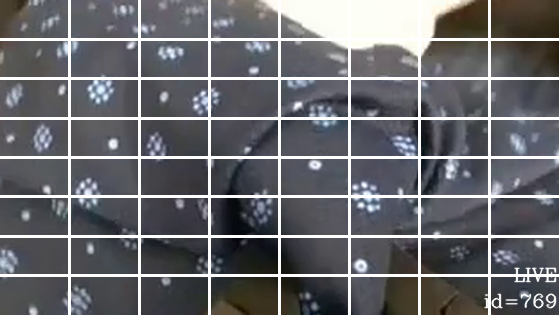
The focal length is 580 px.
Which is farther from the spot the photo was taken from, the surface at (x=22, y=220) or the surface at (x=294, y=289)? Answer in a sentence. Of the surface at (x=22, y=220) and the surface at (x=294, y=289), the camera is farther from the surface at (x=22, y=220).
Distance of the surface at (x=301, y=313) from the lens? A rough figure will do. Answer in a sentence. Looking through the camera, the surface at (x=301, y=313) is about 0.07 m away.
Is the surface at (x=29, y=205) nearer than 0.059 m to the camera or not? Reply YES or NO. NO
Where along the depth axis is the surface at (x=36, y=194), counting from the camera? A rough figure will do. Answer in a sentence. In this image, the depth of the surface at (x=36, y=194) is roughly 0.12 m.
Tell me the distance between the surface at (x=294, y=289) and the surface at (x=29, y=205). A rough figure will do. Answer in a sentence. The actual distance between the surface at (x=294, y=289) and the surface at (x=29, y=205) is close to 0.07 m.
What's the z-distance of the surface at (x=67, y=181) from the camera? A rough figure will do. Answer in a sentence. Measured from the camera, the surface at (x=67, y=181) is 0.11 m away.
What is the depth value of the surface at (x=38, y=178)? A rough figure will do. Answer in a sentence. From the viewpoint of this photo, the surface at (x=38, y=178) is 0.11 m away.
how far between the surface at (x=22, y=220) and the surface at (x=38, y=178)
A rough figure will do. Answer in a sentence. The Euclidean distance from the surface at (x=22, y=220) to the surface at (x=38, y=178) measures 0.01 m.
